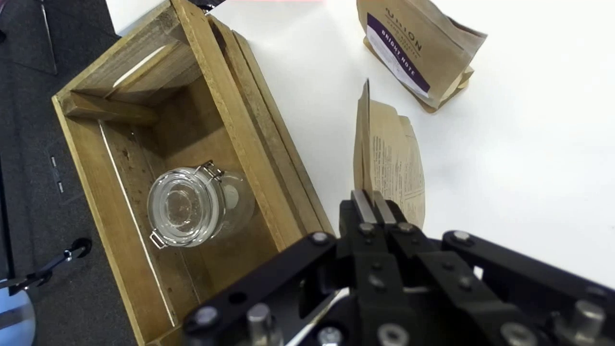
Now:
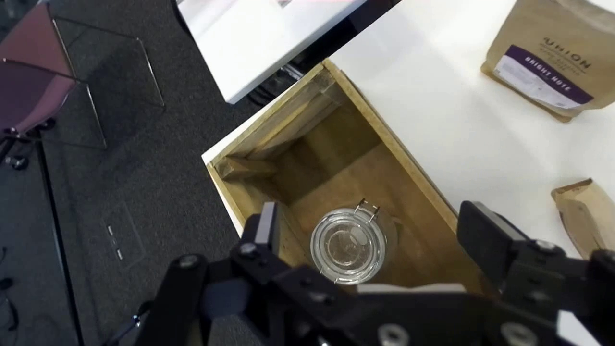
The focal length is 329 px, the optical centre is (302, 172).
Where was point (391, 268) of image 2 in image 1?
[245, 233]
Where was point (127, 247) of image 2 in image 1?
[68, 181]
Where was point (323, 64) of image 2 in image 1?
[170, 1]
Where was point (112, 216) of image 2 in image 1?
[57, 147]
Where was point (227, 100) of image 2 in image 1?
[117, 32]
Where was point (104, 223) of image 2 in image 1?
[48, 153]
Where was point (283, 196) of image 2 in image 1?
[160, 148]
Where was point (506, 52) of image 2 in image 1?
[367, 21]
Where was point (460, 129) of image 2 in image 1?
[335, 104]
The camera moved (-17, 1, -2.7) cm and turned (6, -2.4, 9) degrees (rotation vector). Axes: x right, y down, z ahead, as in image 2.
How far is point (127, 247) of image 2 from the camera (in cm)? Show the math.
In image 1: (68, 181)
Lens distortion: small
Corrected for the turn = (68, 181) rotated by (-6, 2.4, -9) degrees = (92, 250)
Disparity in x = 92 - 127 = -35 px
Pixels from centre = 92 - 302 = -210 px
Depth = (focal length × move right - pixels from centre × move ahead) / disparity = (329 × (-17) - (-210) × (-2.7)) / (-35) = (-5593 - 567) / (-35) = -6160 / (-35) = 176.0 cm
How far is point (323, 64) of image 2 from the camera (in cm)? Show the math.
In image 1: (170, 1)
Lens distortion: small
Corrected for the turn = (170, 1) rotated by (-6, 2.4, -9) degrees = (170, 65)
Disparity in x = 170 - 323 = -153 px
Pixels from centre = 170 - 302 = -132 px
Depth = (focal length × move right - pixels from centre × move ahead) / disparity = (329 × (-17) - (-132) × (-2.7)) / (-153) = (-5593 - 356.4) / (-153) = -5949.4 / (-153) = 38.9 cm
